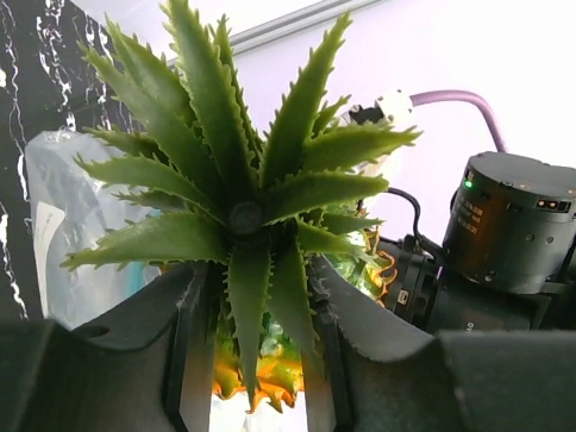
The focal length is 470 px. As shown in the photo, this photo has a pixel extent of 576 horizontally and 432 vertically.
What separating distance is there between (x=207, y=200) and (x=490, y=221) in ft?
0.533

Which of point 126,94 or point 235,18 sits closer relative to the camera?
point 126,94

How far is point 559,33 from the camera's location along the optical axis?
0.733 metres

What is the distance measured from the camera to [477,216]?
0.751 ft

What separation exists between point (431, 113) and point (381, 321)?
2.455ft

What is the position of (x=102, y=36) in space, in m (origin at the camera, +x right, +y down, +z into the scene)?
(-0.287, -0.279, 0.691)

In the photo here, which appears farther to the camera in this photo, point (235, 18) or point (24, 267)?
point (235, 18)

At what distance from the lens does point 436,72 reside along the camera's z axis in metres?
0.771

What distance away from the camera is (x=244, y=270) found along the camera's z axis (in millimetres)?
113

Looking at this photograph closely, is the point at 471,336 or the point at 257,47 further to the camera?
the point at 257,47

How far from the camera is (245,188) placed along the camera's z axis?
11.3 cm

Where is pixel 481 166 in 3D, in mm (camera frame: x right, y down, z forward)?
(95, -25, 231)

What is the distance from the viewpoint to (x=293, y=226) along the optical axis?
0.384ft

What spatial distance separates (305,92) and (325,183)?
2.2cm

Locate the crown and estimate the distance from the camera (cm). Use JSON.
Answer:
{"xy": [240, 191], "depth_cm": 11.3}

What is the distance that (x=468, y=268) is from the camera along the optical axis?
24.1 centimetres

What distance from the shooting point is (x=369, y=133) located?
0.108 metres

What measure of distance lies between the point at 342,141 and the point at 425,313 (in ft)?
0.564
